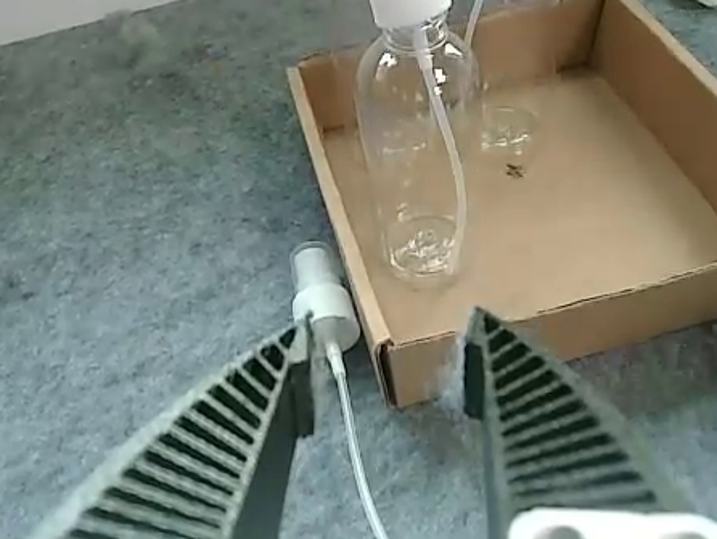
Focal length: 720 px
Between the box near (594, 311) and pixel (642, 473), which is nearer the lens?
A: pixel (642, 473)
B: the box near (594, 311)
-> A
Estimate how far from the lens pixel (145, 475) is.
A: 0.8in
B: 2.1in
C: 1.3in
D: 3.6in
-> D
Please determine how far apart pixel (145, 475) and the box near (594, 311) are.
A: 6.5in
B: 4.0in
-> A
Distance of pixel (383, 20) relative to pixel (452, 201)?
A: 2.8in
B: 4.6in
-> A
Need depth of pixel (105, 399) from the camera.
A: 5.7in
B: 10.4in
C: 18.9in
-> B
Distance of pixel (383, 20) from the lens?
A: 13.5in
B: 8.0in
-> B
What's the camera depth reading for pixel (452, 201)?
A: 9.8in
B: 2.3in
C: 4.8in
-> A
